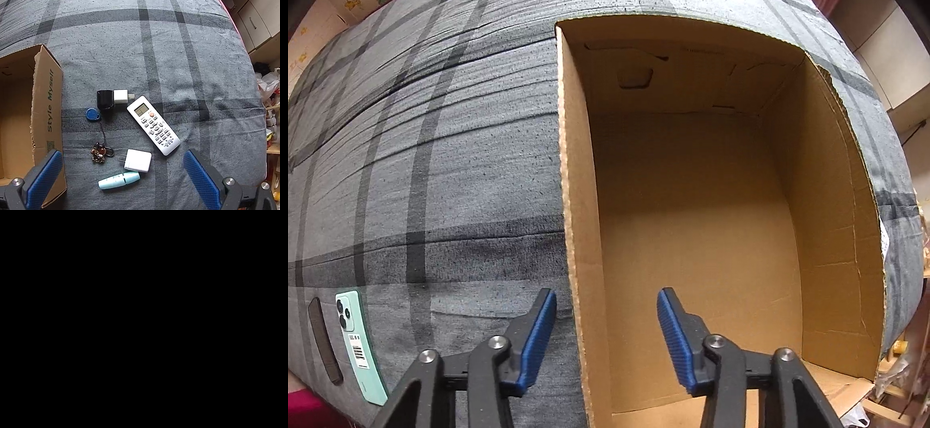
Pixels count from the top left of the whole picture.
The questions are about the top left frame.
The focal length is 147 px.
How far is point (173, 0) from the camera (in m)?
0.393
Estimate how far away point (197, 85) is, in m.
0.332
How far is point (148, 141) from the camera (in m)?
0.310
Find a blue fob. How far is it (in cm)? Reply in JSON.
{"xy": [92, 114], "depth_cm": 31.8}
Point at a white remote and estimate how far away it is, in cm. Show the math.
Position in the image: (153, 126)
Opposite edges: (134, 101), (174, 149)
Size in the image = √((174 - 134)² + (149 - 101)²) = 62 px
True size ≈ 13.7 cm
Distance from the camera = focal length × true size / size in the image = 147 × 13.7 / 62 = 32.5 cm
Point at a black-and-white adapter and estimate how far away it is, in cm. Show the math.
Position in the image: (114, 98)
Opposite edges: (97, 100), (128, 99)
Size in the image = √((128 - 97)² + (100 - 99)²) = 31 px
True size ≈ 6.6 cm
Distance from the camera = focal length × true size / size in the image = 147 × 6.6 / 31 = 31.3 cm
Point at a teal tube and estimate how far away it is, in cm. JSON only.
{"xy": [119, 181], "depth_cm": 27.5}
